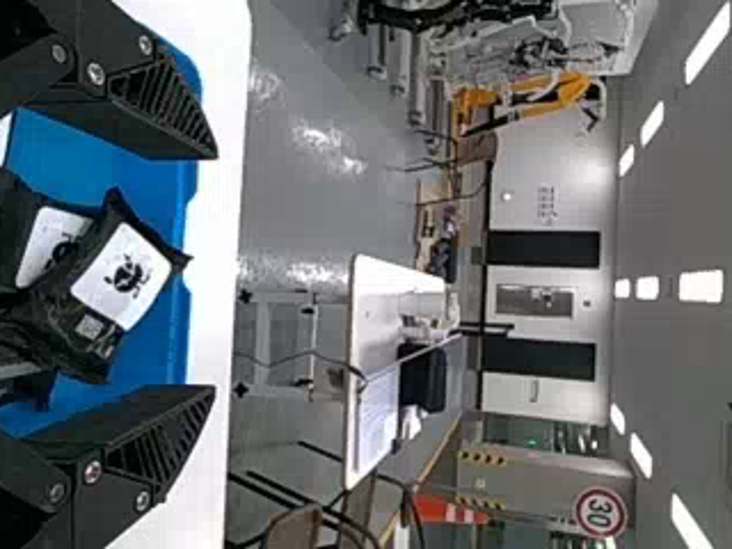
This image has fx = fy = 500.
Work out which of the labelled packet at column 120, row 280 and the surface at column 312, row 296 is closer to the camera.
The labelled packet at column 120, row 280.

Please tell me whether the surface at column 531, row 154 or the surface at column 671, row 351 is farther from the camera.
The surface at column 531, row 154.

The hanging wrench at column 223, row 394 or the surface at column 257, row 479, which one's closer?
No hanging wrench visible.

